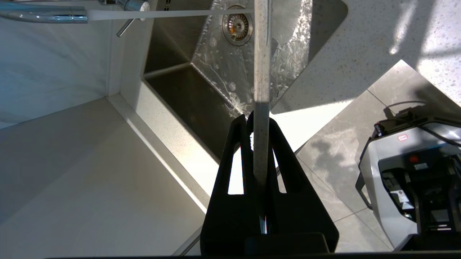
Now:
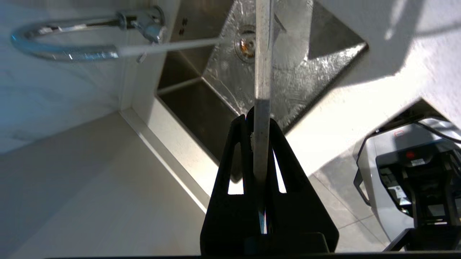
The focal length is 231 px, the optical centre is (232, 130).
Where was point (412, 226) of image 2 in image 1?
[415, 231]
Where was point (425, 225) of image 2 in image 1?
[429, 231]
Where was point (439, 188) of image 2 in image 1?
[444, 192]
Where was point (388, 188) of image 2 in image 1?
[390, 192]
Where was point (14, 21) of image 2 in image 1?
out of view
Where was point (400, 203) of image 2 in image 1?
[403, 207]
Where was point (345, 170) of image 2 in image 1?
[346, 173]
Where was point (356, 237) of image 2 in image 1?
[357, 244]
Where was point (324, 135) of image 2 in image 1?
[317, 123]
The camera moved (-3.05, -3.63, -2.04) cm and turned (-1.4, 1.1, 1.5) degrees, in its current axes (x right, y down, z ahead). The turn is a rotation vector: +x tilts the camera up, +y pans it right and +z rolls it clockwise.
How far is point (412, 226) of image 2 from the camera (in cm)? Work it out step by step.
In image 1: (415, 231)
Lens distortion: small
Without the rotation = (415, 231) rotated by (1.4, -1.1, -1.5) degrees = (409, 218)
Parallax in y = 218 - 226 = -8 px, too small to triangulate
Depth by eye ~ 92.2 cm
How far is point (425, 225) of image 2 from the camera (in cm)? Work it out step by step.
In image 1: (429, 231)
Lens distortion: small
Without the rotation = (429, 231) rotated by (1.4, -1.1, -1.5) degrees = (422, 218)
Parallax in y = 218 - 225 = -7 px, too small to triangulate
Depth by eye ~ 78.2 cm
